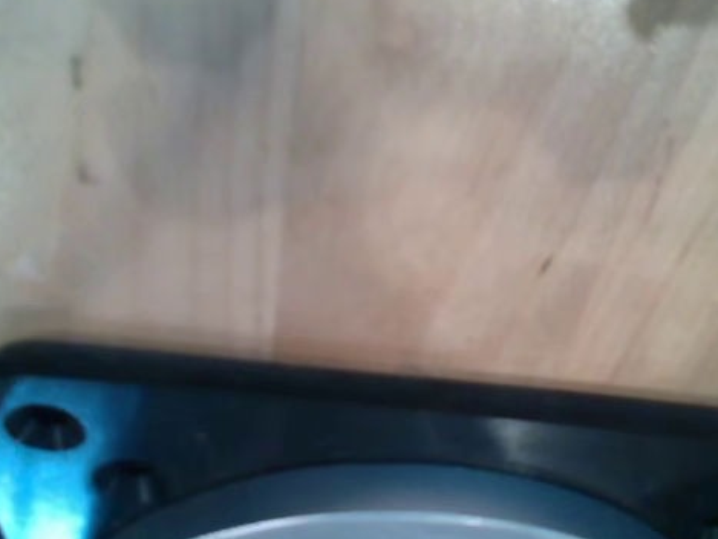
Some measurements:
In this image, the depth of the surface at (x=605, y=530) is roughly 14 cm.
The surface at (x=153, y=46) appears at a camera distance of 10 cm.
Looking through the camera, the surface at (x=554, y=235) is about 12 cm away.
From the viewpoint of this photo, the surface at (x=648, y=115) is 10 cm away.
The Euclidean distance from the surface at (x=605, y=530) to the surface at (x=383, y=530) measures 3 cm.
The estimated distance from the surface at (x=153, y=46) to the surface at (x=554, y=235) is 5 cm.
